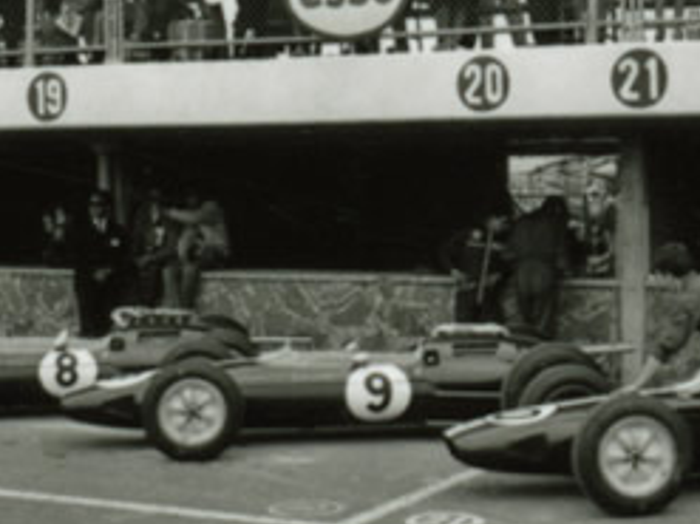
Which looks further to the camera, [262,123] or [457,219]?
[457,219]

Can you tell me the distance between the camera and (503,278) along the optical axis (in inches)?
596

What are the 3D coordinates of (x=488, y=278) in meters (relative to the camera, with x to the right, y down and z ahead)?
(1.34, 0.16, 15.07)

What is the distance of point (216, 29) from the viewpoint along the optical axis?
1626cm

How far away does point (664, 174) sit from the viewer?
50.7 feet

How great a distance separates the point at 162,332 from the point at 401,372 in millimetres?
2490

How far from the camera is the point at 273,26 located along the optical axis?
52.0ft

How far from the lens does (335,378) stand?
12.1 metres

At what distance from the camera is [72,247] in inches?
667

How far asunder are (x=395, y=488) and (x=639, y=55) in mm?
5187

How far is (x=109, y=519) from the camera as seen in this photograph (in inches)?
377

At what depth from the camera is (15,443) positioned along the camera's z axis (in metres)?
12.7

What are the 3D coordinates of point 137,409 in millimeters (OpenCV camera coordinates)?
(-1595, 1112, 11970)

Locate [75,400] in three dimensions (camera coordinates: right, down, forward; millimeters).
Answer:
(-2057, 1045, 11971)

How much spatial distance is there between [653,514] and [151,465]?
3.93m

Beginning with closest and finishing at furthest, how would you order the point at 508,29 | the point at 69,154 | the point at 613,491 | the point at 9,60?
1. the point at 613,491
2. the point at 508,29
3. the point at 9,60
4. the point at 69,154

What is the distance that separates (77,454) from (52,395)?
167 centimetres

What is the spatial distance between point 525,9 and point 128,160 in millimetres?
6032

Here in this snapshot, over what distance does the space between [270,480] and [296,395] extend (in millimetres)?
1304

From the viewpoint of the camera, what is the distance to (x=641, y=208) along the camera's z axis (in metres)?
15.0

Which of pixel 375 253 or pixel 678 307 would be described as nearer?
pixel 678 307

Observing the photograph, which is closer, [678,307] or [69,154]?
[678,307]

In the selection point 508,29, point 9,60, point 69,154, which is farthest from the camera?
point 69,154
